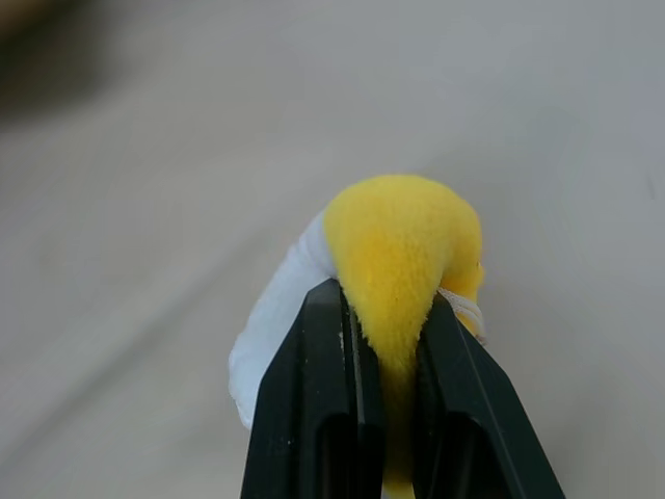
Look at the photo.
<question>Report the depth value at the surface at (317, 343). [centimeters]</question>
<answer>6.3 centimeters</answer>
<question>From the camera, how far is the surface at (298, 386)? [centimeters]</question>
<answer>6.0 centimeters</answer>
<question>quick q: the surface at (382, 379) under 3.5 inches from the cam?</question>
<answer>Yes</answer>
